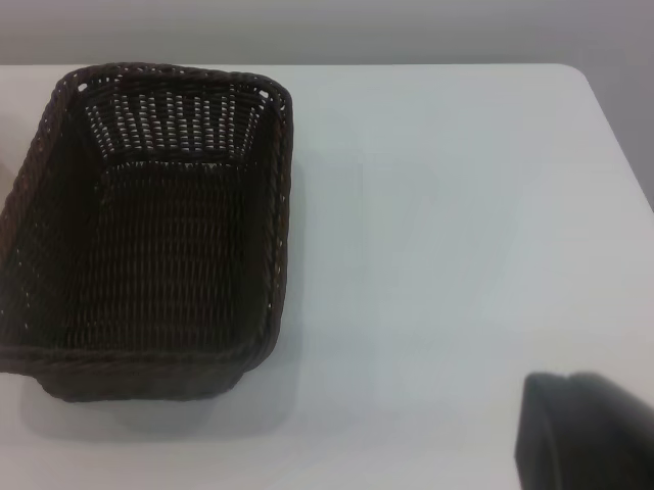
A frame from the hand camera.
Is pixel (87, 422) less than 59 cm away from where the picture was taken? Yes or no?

yes

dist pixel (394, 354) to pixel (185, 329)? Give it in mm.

roughly 169 mm

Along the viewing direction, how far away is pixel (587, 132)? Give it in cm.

roughly 67.0 cm

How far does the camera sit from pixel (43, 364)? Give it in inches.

roughly 14.7 in

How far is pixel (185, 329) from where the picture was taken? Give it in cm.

roughly 49.6 cm

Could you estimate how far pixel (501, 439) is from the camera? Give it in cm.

roughly 45.9 cm

